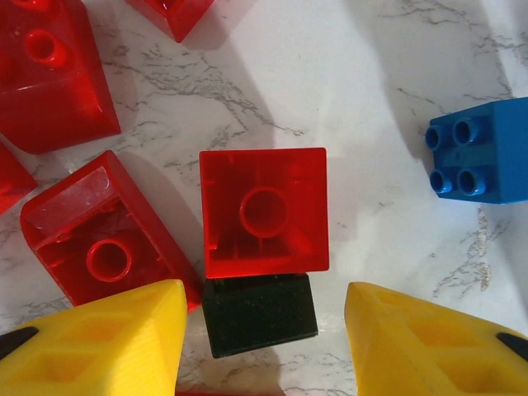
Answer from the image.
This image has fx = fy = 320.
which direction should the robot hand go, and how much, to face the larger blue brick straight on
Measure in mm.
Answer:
67 millimeters right / 37 millimeters up
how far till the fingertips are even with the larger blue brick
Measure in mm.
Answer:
31 millimeters
